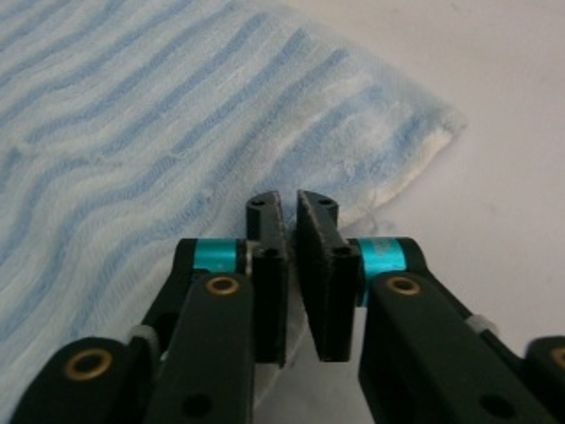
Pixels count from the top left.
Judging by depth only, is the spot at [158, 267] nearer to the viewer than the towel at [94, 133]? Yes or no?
yes

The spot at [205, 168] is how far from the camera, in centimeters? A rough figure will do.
11

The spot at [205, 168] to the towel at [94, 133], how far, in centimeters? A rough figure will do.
4

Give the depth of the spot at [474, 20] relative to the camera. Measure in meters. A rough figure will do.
0.16

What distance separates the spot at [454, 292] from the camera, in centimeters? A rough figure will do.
11

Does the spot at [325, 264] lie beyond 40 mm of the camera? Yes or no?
yes

